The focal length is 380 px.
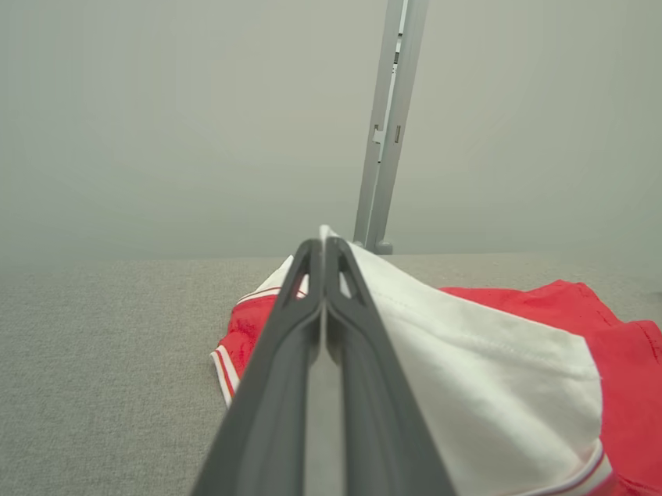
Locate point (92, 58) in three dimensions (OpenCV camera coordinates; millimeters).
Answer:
(-385, -307, 573)

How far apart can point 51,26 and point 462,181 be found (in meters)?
0.823

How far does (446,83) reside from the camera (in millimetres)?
760

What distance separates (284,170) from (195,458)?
0.585 meters

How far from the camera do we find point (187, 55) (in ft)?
2.004

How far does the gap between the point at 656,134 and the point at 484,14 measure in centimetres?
56.5

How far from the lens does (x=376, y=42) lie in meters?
0.689

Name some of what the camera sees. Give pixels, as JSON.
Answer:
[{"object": "white cloth", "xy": [483, 382]}]

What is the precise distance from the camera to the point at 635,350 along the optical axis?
14.55 inches

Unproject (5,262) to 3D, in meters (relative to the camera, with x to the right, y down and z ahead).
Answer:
(-0.610, 0.029, 0.669)

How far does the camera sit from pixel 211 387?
282mm

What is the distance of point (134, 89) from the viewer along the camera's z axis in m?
0.610

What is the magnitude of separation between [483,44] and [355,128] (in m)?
0.301

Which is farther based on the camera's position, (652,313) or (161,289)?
(652,313)

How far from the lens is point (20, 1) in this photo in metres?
0.511

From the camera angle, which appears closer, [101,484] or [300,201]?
[101,484]

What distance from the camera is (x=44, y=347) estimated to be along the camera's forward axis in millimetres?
296

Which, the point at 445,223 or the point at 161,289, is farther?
the point at 445,223
